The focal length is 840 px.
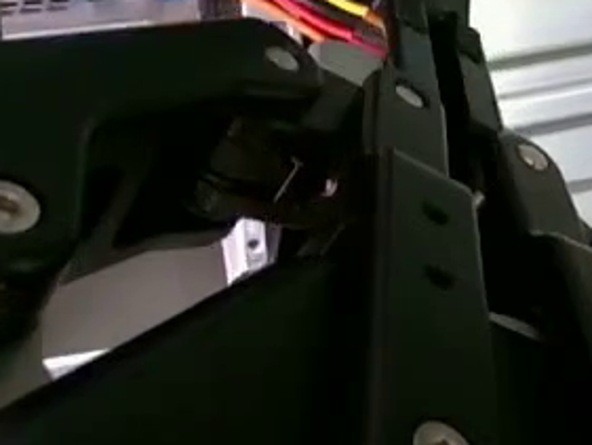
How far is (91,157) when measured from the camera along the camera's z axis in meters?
0.090

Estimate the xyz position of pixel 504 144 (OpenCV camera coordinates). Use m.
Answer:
(0.033, -0.012, 0.130)

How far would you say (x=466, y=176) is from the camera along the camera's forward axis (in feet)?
0.421

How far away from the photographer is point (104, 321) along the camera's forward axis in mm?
245

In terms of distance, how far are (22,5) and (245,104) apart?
0.129m

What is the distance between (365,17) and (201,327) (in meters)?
0.096

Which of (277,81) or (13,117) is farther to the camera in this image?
(277,81)

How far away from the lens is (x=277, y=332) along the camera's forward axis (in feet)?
0.267

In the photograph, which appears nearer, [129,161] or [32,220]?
[32,220]

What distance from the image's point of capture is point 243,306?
82 mm

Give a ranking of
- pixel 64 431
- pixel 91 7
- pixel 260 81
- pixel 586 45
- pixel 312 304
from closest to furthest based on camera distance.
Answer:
1. pixel 64 431
2. pixel 312 304
3. pixel 260 81
4. pixel 91 7
5. pixel 586 45

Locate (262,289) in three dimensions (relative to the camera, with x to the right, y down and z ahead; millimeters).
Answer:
(-3, 7, 85)

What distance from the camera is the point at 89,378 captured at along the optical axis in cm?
7.0

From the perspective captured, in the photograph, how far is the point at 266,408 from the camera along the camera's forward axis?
2.90 inches

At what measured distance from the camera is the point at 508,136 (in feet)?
0.435

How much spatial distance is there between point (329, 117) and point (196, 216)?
0.076ft

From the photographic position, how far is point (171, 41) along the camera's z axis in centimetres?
10.5

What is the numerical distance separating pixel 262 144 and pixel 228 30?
1.6 cm

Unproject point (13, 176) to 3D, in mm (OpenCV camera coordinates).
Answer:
(-25, -4, 77)

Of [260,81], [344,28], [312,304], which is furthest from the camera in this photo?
[344,28]

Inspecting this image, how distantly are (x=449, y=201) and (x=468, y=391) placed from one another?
1.16 inches

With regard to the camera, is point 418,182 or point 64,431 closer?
point 64,431
